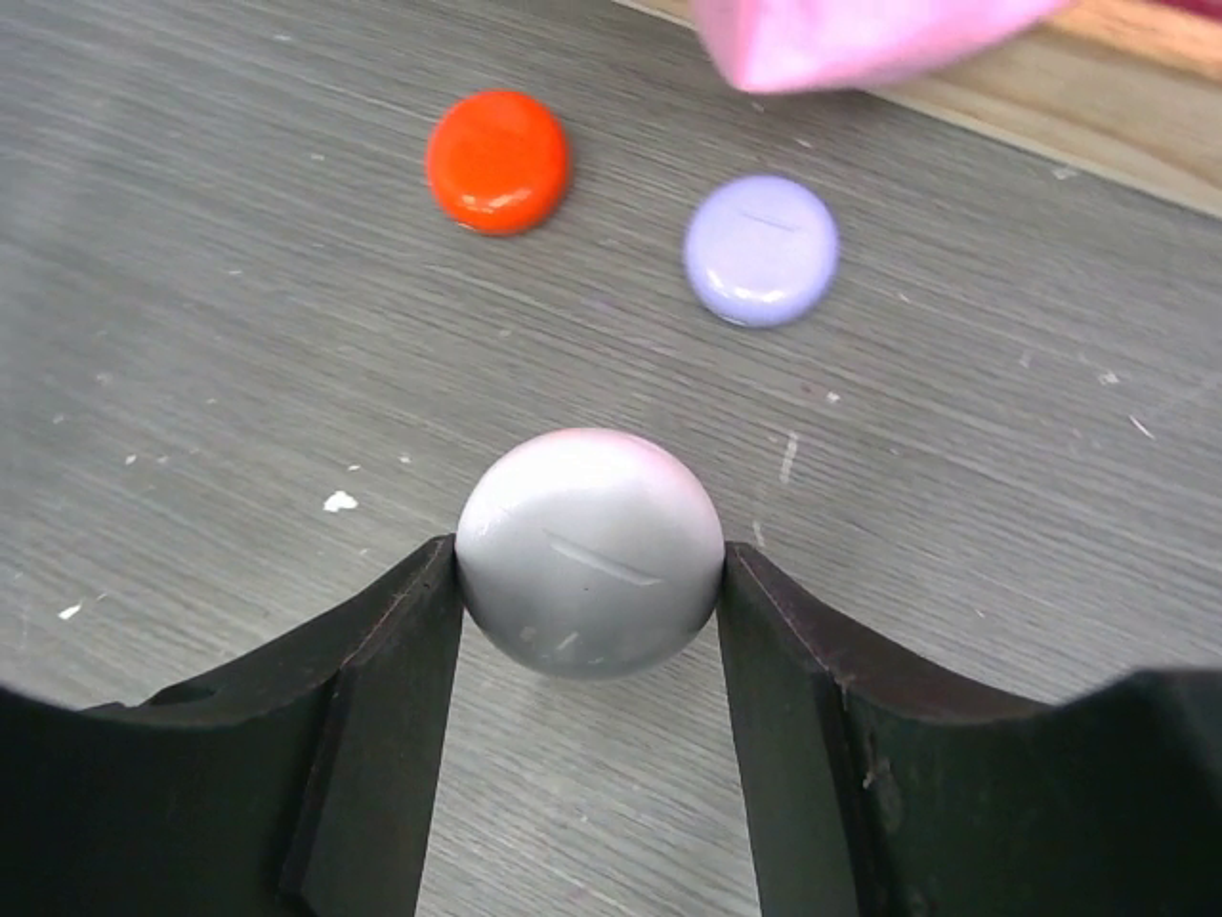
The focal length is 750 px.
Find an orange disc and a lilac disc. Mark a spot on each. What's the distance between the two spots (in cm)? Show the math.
Orange disc: pixel (499, 148), depth ≈ 25.0 cm
Lilac disc: pixel (760, 249), depth ≈ 23.4 cm
Difference in the image plane ≈ 9.2 cm
Depth difference = 25.0 - 23.4 = 1.6 cm
Distance = sqrt(difference in the image plane^2 + depth difference^2) = sqrt(9.2^2 + 1.6^2) = 9.3 cm
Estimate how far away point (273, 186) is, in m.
0.279
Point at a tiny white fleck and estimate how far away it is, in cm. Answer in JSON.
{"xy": [340, 501], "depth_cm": 25.9}
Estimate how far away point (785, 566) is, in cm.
24.0
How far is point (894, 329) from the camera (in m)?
0.247
